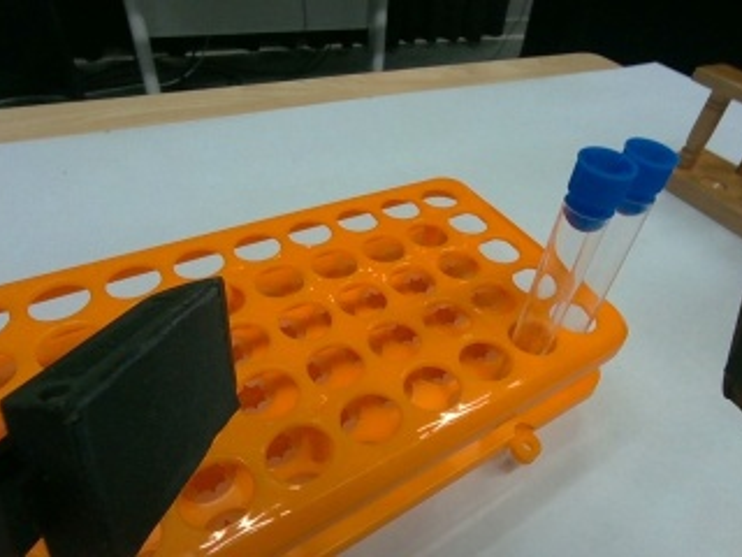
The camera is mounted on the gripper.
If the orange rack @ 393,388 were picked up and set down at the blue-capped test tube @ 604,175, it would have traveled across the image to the right.
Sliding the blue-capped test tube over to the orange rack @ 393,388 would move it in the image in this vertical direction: down.
